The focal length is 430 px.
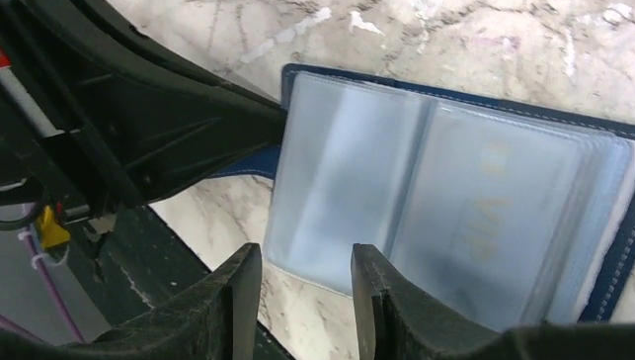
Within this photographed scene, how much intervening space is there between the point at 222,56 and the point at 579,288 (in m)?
0.212

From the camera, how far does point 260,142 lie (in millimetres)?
208

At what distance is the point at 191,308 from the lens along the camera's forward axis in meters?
0.088

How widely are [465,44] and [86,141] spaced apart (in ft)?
0.514

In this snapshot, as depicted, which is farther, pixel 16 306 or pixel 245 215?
pixel 16 306

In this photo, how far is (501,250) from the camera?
16.3 centimetres

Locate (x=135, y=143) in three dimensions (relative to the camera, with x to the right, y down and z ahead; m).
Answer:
(-0.079, -0.016, 0.188)

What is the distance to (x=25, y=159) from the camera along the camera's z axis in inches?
6.54

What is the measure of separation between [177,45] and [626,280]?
26.4cm

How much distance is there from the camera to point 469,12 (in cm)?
16.8

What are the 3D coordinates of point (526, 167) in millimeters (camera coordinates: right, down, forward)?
(77, -5, 156)

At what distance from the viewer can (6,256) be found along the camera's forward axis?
19.40 inches

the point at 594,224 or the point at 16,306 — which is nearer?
the point at 594,224

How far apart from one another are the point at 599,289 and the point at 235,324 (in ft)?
0.422

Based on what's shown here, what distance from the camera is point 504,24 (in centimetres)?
16.1

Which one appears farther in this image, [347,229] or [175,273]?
[175,273]

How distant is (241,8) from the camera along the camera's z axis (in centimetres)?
23.9

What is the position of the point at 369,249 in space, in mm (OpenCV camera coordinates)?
(17, 22, 134)

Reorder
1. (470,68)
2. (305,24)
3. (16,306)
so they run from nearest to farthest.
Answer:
(470,68) < (305,24) < (16,306)

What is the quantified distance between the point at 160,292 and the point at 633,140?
0.983ft

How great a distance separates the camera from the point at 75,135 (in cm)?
17.3

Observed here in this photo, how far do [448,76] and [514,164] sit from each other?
4.5cm

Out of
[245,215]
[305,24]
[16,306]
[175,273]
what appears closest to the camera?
[305,24]
